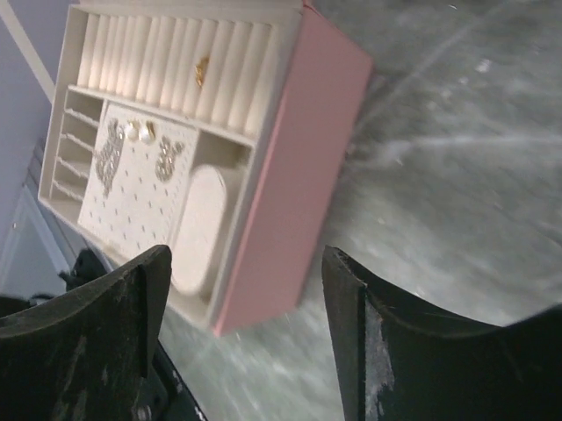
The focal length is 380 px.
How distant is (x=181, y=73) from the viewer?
9.29 inches

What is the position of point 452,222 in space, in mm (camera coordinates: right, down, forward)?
(93, 6, 212)

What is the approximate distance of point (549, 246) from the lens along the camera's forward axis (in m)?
0.187

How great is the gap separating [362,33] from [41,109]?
1.416ft

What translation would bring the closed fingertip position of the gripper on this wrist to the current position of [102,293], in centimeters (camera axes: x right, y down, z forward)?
(-3.1, 0.3, -5.5)

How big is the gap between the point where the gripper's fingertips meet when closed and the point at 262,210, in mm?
55

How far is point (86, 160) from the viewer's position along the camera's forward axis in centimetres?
31.9

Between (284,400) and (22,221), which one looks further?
(22,221)

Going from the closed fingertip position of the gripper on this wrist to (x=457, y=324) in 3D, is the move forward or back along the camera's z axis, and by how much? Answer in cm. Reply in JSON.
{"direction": "back", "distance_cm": 8.0}

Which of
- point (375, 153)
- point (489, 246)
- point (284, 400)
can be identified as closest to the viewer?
point (489, 246)

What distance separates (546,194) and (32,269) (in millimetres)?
583

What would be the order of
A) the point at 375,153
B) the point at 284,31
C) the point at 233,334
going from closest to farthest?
the point at 284,31
the point at 375,153
the point at 233,334

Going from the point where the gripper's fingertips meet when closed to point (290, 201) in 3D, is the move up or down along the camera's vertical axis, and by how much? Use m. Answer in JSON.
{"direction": "up", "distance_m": 0.023}

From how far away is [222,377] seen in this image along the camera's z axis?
1.009ft

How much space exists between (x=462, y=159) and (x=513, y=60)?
54 millimetres

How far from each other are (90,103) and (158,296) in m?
0.237

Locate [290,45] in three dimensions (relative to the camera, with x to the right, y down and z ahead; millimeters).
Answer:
(4, -78, 178)

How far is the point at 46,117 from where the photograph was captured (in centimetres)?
48.6

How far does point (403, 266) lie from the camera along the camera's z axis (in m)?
0.227

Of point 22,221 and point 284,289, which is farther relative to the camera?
point 22,221

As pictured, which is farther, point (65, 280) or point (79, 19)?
point (65, 280)

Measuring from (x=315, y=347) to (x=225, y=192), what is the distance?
0.130 m

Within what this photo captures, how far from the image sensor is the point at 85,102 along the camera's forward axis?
0.998 ft

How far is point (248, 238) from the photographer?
20.0 centimetres

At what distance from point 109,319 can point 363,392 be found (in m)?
0.064

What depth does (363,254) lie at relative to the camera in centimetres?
24.1

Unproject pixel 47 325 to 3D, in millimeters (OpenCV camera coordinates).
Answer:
(-46, 23, 72)
